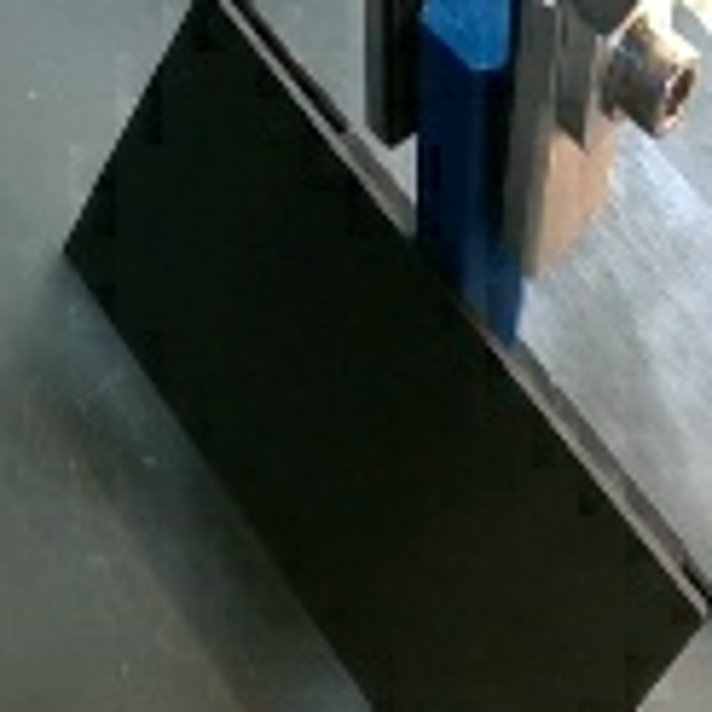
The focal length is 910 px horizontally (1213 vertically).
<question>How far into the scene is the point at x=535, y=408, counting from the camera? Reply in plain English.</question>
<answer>Maybe 14.3 cm.</answer>
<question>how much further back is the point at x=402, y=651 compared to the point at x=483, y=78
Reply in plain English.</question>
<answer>Around 2.2 cm deeper.</answer>
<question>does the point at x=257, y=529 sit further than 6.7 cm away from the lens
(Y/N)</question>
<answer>Y</answer>
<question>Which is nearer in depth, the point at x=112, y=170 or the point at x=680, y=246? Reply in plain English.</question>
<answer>I'd say the point at x=112, y=170.</answer>
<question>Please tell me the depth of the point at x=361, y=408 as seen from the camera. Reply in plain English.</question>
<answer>The point at x=361, y=408 sits about 15.6 cm away.</answer>
